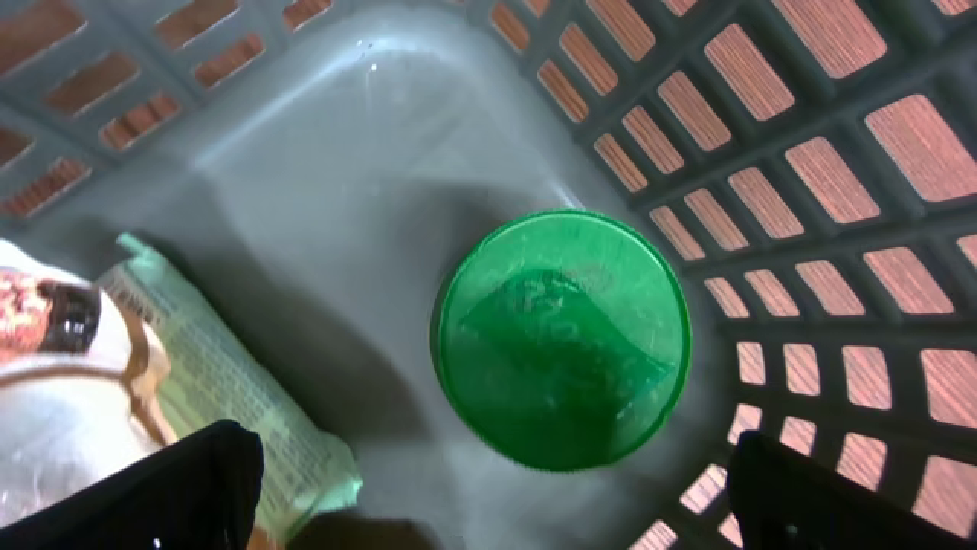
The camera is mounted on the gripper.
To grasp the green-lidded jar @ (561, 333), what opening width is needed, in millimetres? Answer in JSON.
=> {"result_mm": 65}
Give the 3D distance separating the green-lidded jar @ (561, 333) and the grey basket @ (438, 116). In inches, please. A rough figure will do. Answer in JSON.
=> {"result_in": 5}
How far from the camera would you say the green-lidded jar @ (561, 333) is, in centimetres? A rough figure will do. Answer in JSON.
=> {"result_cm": 12}
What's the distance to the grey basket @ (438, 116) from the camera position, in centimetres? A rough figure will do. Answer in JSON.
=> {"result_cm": 21}
